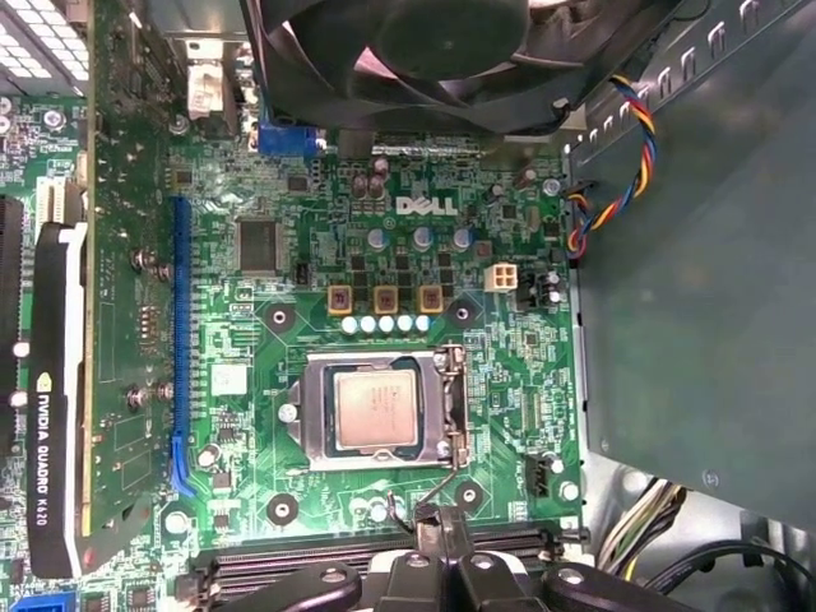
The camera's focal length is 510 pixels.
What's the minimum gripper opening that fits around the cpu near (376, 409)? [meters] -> My estimate is 0.033 meters.
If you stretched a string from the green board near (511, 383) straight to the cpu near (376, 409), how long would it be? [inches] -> That's roughly 2.3 inches.
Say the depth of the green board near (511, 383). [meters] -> Somewhere near 0.215 meters.
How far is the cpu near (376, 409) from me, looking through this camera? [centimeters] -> 19.9 centimeters, roughly.
